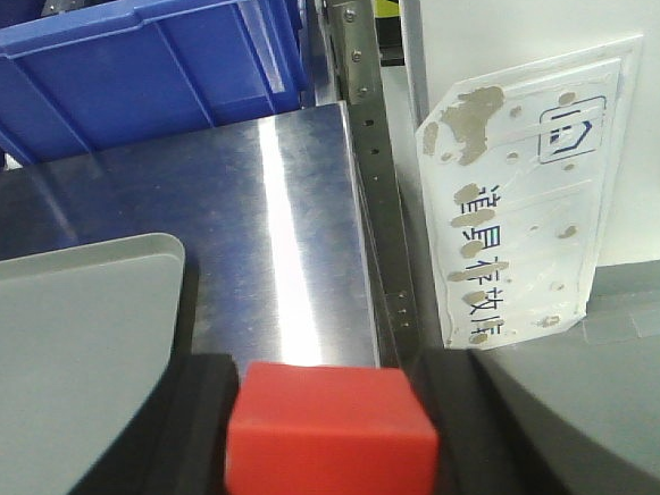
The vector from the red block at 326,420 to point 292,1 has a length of 58.0 centimetres.
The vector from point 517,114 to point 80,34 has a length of 58.6 centimetres.
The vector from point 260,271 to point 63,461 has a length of 17.7 centimetres.
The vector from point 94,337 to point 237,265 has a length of 11.5 centimetres.
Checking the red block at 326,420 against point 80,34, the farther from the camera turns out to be point 80,34.
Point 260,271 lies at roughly 42.6 centimetres from the camera.
